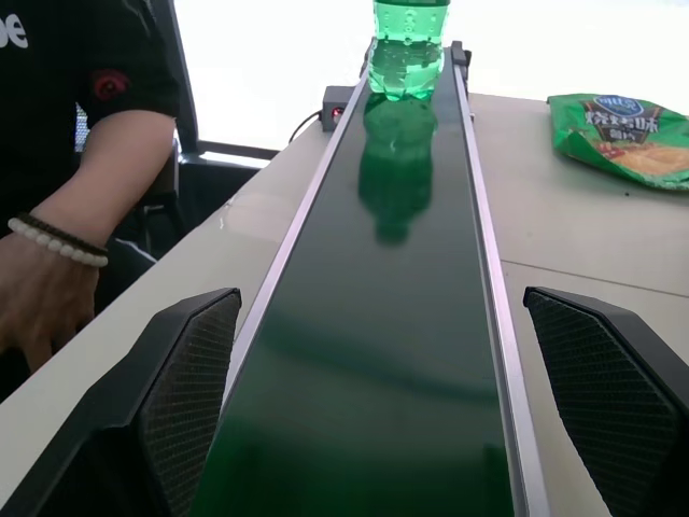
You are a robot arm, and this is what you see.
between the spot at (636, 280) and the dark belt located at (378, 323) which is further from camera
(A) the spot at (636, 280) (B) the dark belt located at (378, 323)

(A)

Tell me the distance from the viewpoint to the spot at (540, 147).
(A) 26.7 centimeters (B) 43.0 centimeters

(B)

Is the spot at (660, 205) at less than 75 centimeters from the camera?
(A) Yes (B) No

(A)

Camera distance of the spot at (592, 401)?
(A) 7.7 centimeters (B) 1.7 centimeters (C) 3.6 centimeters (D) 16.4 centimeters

(A)

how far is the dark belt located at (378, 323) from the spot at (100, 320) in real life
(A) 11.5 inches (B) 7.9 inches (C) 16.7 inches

(B)

